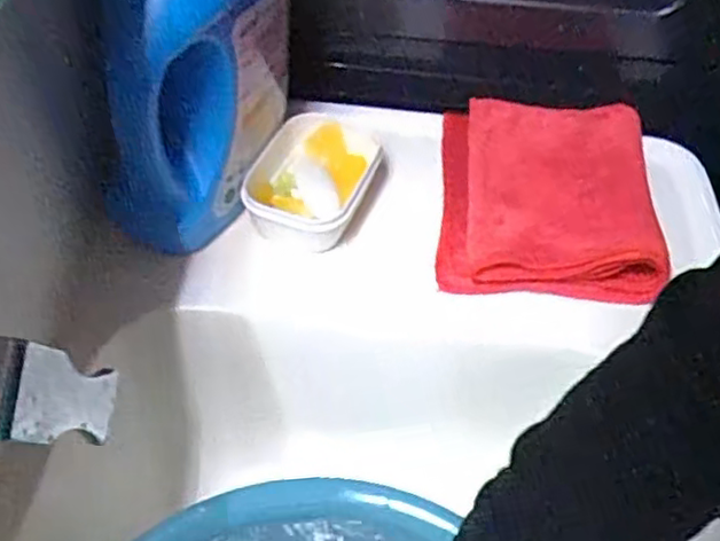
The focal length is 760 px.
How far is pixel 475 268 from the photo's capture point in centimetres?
52.6

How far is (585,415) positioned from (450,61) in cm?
41.7

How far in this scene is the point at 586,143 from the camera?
619 mm

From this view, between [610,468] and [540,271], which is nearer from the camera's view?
[610,468]

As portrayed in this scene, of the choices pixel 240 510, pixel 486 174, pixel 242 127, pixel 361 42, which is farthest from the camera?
pixel 361 42

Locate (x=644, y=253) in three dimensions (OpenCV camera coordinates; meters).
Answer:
(0.198, -0.012, 0.529)

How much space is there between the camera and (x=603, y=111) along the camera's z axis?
64.3 cm

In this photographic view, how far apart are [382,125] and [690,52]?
29.0 cm

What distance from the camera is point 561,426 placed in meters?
0.35

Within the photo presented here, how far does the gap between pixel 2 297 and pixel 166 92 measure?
387 mm

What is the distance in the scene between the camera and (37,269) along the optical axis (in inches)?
28.38

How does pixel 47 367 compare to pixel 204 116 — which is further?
pixel 204 116

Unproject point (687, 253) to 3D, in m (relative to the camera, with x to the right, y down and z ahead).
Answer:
(0.298, -0.015, 0.692)

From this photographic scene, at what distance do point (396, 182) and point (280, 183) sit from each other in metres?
0.10

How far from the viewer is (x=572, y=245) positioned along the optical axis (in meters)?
0.54

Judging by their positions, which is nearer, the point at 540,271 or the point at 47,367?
the point at 47,367

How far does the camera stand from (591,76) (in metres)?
0.67

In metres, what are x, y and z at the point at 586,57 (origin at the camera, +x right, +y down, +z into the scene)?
(0.196, -0.184, 0.657)

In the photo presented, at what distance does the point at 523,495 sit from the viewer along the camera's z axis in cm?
36.2

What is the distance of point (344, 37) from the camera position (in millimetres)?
671

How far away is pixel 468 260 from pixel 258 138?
17.4 centimetres

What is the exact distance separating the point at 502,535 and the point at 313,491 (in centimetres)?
14.6

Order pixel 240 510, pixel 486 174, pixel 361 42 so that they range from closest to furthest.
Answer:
pixel 240 510 < pixel 486 174 < pixel 361 42
